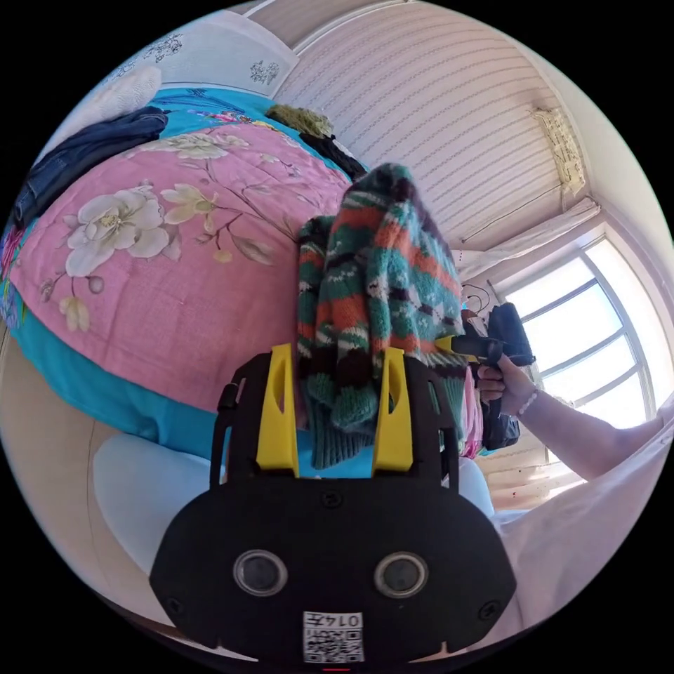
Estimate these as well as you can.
<question>Estimate the distance from the camera to point <199, 432>.
(a) 85 mm
(b) 148 mm
(c) 257 mm</question>
<answer>b</answer>
<question>Estimate the distance from the camera to point <257, 225>.
(a) 55 mm
(b) 213 mm
(c) 109 mm
(d) 28 mm</question>
<answer>b</answer>
<question>Estimate the distance from the camera to point <203, 396>.
(a) 140 mm
(b) 70 mm
(c) 283 mm</question>
<answer>a</answer>
<question>Estimate the distance from the camera to point <459, 235>.
(a) 594 mm
(b) 1782 mm
(c) 1028 mm</question>
<answer>b</answer>
<question>Estimate the distance from the camera to point <163, 295>.
(a) 81 mm
(b) 52 mm
(c) 33 mm
(d) 126 mm</question>
<answer>d</answer>
